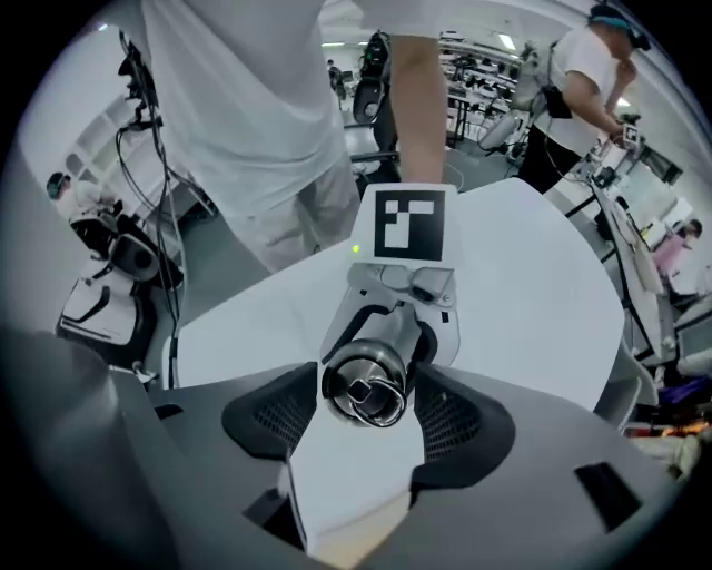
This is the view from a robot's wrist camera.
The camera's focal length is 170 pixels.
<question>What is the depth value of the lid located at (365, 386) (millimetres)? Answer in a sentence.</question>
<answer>The camera sees the lid located at (365, 386) at a depth of 87 millimetres.</answer>
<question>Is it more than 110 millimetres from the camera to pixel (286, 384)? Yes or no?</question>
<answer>no</answer>
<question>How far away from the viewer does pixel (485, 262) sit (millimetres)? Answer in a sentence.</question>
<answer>Pixel (485, 262) has a depth from the camera of 269 millimetres.</answer>
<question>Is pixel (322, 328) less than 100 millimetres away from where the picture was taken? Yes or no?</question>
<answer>no</answer>
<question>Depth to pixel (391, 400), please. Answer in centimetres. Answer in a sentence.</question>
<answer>The distance between the lens and pixel (391, 400) is 8.7 centimetres.</answer>
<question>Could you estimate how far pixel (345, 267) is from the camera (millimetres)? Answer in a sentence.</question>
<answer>Pixel (345, 267) is at a depth of 279 millimetres.</answer>
